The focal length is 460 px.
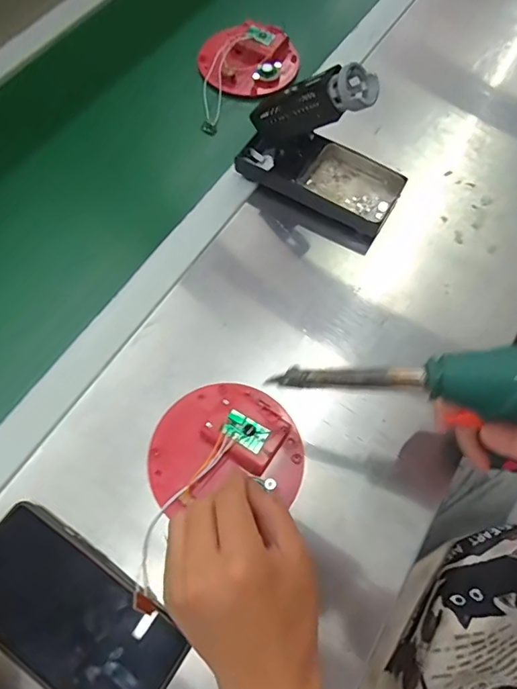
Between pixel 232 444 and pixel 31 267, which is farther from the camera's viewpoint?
pixel 31 267

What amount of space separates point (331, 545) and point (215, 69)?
695 millimetres

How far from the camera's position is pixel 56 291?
1276 mm

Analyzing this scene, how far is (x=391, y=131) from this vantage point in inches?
21.39

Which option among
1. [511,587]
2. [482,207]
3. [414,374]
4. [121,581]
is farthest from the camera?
[482,207]

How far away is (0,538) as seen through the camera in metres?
0.327

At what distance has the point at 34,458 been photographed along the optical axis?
0.371 meters

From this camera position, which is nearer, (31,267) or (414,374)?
(414,374)

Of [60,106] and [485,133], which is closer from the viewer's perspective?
[485,133]

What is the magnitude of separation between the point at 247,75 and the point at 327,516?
2.084ft

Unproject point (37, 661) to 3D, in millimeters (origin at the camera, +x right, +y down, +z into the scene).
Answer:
(-146, 209, 304)

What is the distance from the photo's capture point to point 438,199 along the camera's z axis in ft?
1.604

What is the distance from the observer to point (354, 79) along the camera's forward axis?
394 mm

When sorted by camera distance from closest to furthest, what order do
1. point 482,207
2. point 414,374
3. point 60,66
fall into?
point 414,374 < point 482,207 < point 60,66

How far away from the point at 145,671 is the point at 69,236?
1223 mm

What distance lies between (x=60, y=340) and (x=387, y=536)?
1.002m

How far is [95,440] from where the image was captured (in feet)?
1.256

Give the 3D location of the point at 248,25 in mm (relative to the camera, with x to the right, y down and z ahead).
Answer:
(-12, -399, 576)

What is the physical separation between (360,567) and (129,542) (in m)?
0.487

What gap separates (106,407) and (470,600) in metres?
0.338

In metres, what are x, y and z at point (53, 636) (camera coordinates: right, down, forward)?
(-0.138, 0.197, 0.310)

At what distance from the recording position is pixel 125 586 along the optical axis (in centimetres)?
32.7

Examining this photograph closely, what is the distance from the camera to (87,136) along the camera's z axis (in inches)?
50.77
